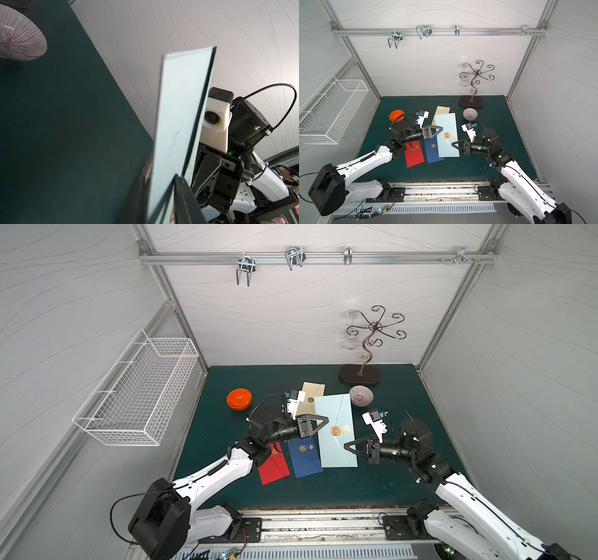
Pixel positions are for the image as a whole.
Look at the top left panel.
- What's the z-distance of the envelope located at x=179, y=111 from the camera? (Unit: inches) A rough figure will do.
- Approx. 3 inches.
- From this vantage point, how far off is the surface at x=211, y=170? (Unit: inches) A rough figure will do.
- Approx. 8 inches.
- The surface at x=189, y=24 is how far from the camera? (Unit: inches) A rough figure will do.
- Approx. 22 inches.
